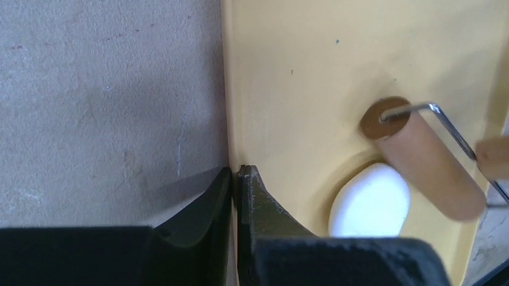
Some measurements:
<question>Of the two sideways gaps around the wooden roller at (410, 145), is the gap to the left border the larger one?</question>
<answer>yes</answer>
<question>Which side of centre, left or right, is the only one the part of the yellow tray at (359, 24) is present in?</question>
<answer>right</answer>
